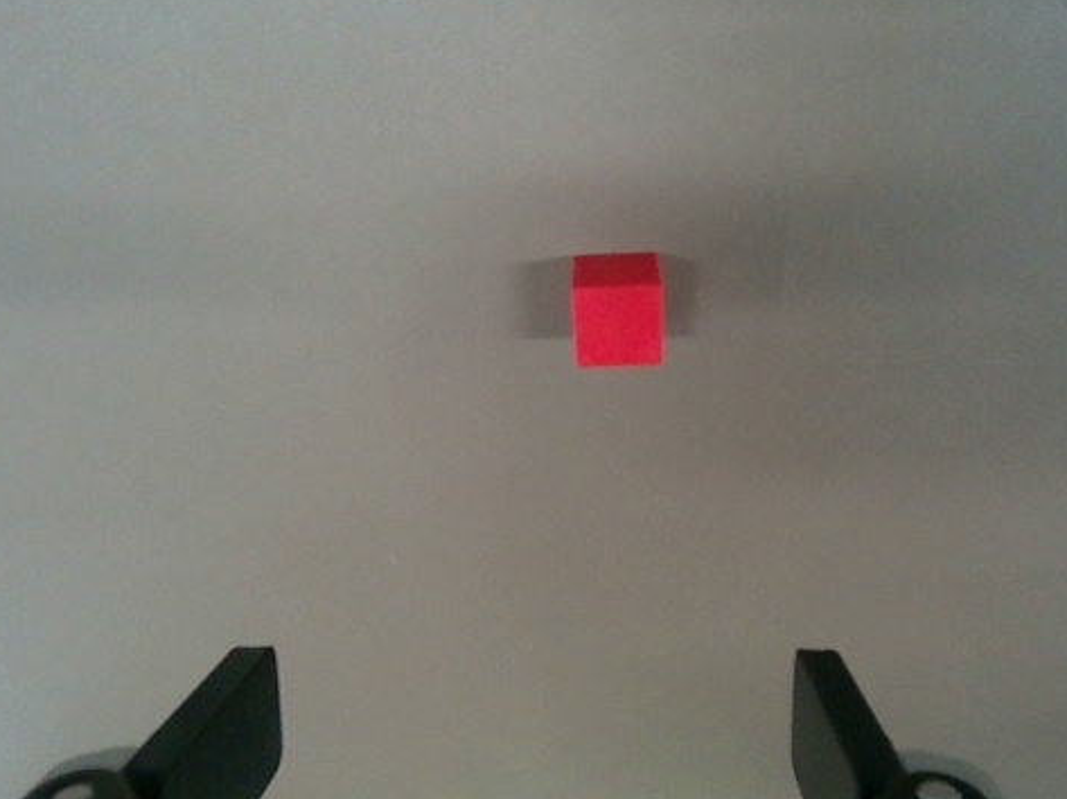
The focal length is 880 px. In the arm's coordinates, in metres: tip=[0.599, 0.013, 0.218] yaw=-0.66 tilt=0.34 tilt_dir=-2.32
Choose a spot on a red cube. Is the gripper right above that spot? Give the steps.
Red cube: pixel (619, 303)
Going straight down, the gripper lands at: (580, 327)
Error right in the picture ≈ 0.015 m
Error up in the picture ≈ 0.009 m
Picture right, in the arm's axes = (cos(yaw), sin(yaw)) = (cos(-0.66), sin(-0.66)) = (0.790, -0.613)
Picture up, in the arm's axes = (-sin(yaw), cos(yaw)) = (0.613, 0.790)
Move = error right × picture right + error up × picture up = 0.015 × (0.790, -0.613) + 0.009 × (0.613, 0.790) = (0.017, -0.002) m
New position = tip + move = (0.599, 0.013) + (0.017, -0.002) = (0.616, 0.011) m
Length of the move = √(0.017² + (-0.002)²) = 0.017 m
Lined up (within 0.02 m)? 0.017 < 0.02, so yes
